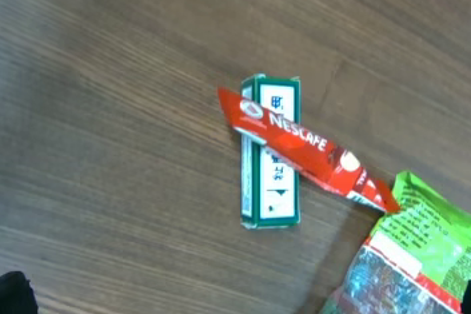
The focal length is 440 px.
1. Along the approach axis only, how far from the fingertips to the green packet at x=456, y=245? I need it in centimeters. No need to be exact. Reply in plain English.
Counting only the direction the gripper points, the green packet at x=456, y=245 is ahead of the jaw tips by 18 cm.
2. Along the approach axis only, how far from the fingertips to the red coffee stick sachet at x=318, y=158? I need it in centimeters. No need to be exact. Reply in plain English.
Counting only the direction the gripper points, the red coffee stick sachet at x=318, y=158 is ahead of the jaw tips by 18 cm.
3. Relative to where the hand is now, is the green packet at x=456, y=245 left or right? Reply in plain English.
Horizontally, the green packet at x=456, y=245 is offset from the gripper to the right.
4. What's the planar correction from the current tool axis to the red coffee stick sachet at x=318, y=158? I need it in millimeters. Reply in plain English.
The in-plane displacement from the gripper axis to the red coffee stick sachet at x=318, y=158 amounts to 43 mm to the right and 62 mm down.
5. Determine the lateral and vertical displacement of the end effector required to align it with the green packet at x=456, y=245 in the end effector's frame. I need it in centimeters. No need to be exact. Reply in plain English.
To line the gripper up with the green packet at x=456, y=245 in its own frame, it should move 15 cm to the right and 14 cm down.
